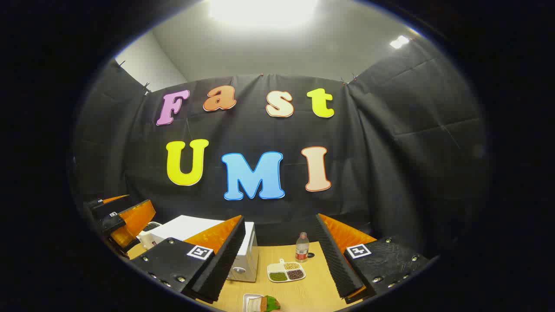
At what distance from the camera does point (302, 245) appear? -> 0.504 meters
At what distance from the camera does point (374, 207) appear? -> 0.664 meters
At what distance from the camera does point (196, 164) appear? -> 0.689 meters
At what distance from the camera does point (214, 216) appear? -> 0.680 meters
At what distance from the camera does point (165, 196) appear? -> 0.624 meters
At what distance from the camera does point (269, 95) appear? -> 0.815 meters
